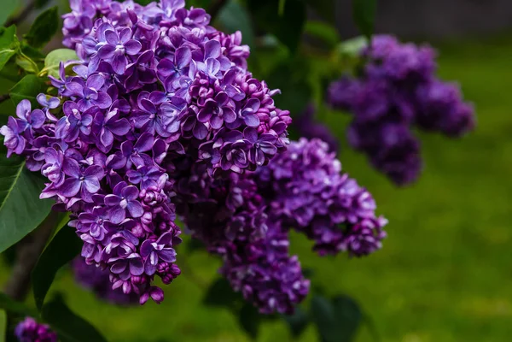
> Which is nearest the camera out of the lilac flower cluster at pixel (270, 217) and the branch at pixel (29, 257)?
The lilac flower cluster.
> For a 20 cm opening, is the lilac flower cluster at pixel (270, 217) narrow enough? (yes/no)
Yes.
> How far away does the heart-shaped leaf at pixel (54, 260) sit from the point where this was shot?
About 52.1 cm.
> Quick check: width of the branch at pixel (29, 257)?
About 1.5 cm.
